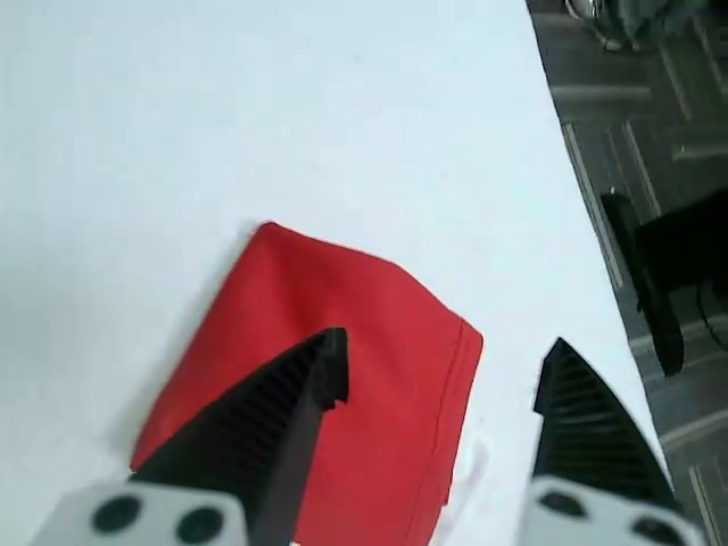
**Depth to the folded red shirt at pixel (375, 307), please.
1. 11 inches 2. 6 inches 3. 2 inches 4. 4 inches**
1

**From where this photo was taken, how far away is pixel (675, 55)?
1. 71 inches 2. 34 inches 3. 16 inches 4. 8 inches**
1

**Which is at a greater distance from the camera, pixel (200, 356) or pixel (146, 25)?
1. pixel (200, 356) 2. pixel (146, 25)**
2

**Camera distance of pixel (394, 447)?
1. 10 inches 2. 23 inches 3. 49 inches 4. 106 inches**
1

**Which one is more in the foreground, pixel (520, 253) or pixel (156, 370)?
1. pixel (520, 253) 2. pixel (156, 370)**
2

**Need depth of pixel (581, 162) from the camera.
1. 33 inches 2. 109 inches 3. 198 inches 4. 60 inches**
4

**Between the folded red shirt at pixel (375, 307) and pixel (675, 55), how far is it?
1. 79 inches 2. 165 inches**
1

